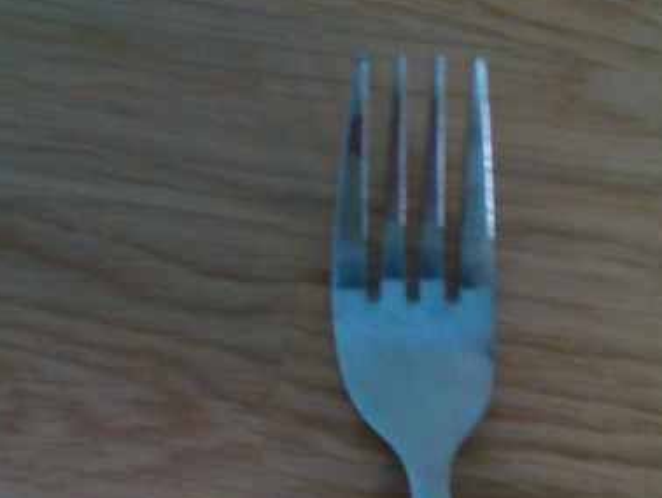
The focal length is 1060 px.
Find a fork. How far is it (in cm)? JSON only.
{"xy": [415, 362], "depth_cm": 17.6}
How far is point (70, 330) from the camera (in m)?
0.185
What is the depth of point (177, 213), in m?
0.191
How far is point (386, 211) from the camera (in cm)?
18.8
